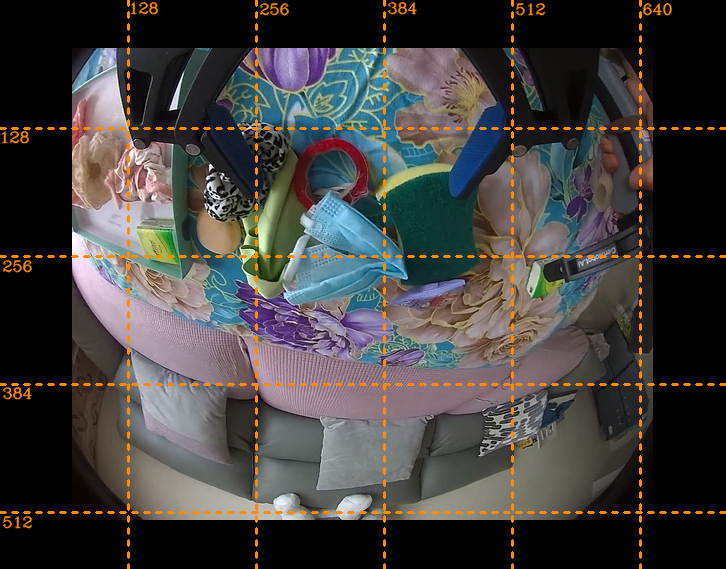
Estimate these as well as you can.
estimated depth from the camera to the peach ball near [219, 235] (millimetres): 174
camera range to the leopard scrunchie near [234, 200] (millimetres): 139
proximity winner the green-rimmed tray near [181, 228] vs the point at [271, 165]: point at [271, 165]
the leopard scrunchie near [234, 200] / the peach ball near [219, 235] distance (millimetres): 54
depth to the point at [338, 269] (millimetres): 152
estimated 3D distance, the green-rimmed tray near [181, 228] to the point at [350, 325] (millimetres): 226
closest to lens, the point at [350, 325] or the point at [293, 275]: point at [293, 275]
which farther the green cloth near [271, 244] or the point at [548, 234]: point at [548, 234]
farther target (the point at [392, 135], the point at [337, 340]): point at [337, 340]
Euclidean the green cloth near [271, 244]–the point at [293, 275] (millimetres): 31
